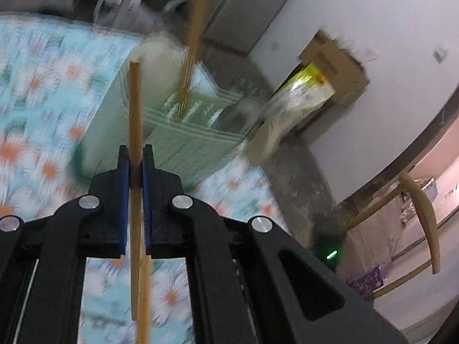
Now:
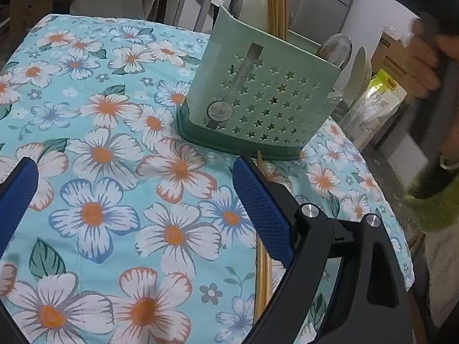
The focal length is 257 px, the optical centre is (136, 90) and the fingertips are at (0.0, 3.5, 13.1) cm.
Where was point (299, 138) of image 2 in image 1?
[197, 177]
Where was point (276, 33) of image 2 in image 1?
[177, 102]
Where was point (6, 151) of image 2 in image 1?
out of view
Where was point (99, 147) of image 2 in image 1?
[1, 205]
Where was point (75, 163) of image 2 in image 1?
out of view
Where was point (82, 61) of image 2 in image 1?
out of view
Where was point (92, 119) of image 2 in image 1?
out of view
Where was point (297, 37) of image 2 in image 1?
[200, 100]
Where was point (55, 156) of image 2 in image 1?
out of view
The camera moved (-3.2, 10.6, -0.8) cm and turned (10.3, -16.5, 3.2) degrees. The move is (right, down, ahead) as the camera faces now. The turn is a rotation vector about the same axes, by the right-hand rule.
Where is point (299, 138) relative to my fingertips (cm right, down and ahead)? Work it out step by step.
In image 1: (197, 177)
Lens distortion: large, but it mostly cancels out here
Corrected for the turn = (197, 177) rotated by (-10.3, 16.5, -3.2) degrees = (301, 242)
Disparity in y = 242 - 138 = 104 px
Pixels from centre = 242 - 90 = 152 px
Depth = (focal length × move down - pixels from centre × move ahead) / disparity = (257 × 10.6 - 152 × (-0.8)) / 104 = (2724.2 - (-121.6)) / 104 = 2845.8 / 104 = 27.4 cm
Right of the camera ≈ 20.7 cm
Down from the camera ≈ 6.0 cm
Offset = (right, down, depth) - fingertips = (20.7, 6.0, 27.4) - (0.0, 3.5, 13.1) = (20.7, 2.5, 14.3) cm
If I closed now, would that point be between the fingertips? no
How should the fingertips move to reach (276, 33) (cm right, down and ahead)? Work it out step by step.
In image 1: (177, 102)
Lens distortion: large, but it mostly cancels out here
Corrected for the turn = (177, 102) rotated by (-10.3, 16.5, -3.2) degrees = (263, 148)
Disparity in y = 148 - 33 = 115 px
Pixels from centre = 148 - 90 = 58 px
Depth = (focal length × move down - pixels from centre × move ahead) / disparity = (257 × 10.6 - 58 × (-0.8)) / 115 = (2724.2 - (-46.4)) / 115 = 2770.6 / 115 = 24.1 cm
Right of the camera ≈ 15.0 cm
Down from the camera ≈ -6.1 cm
Offset = (right, down, depth) - fingertips = (15.0, -6.1, 24.1) - (0.0, 3.5, 13.1) = (15.0, -9.6, 11.0) cm
If I closed now, would that point be between the fingertips? no
